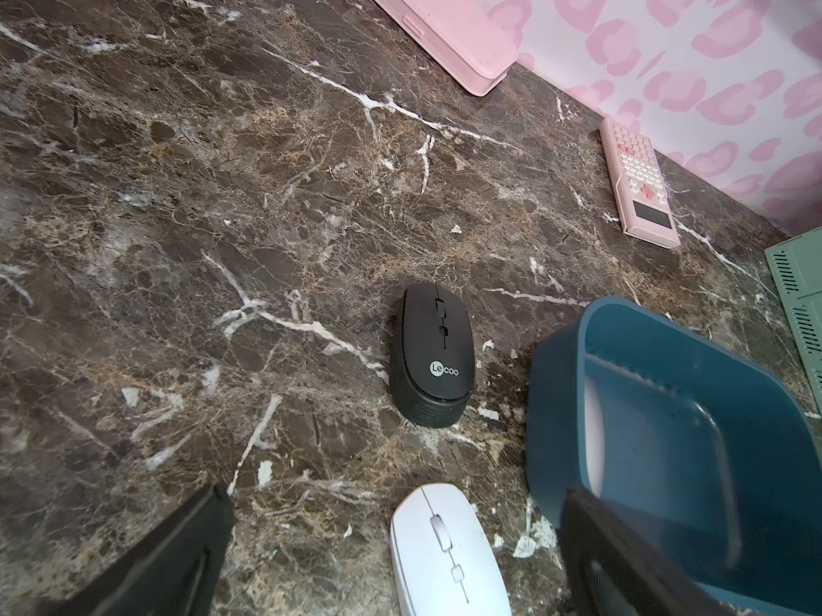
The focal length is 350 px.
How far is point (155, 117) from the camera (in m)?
0.25
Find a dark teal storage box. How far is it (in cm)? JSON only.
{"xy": [714, 481], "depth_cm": 31.0}
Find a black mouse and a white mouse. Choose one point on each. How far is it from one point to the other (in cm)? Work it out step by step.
Black mouse: at (432, 359), depth ~ 22.5 cm
White mouse: at (446, 571), depth ~ 18.7 cm
Gap across the image ~ 10.2 cm
Depth gap = 22.5 - 18.7 = 3.8 cm
Straight-line distance = sqrt(gap across the image**2 + depth gap**2) = sqrt(10.2**2 + 3.8**2) = 10.9 cm
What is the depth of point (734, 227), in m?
0.49
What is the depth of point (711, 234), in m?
0.47
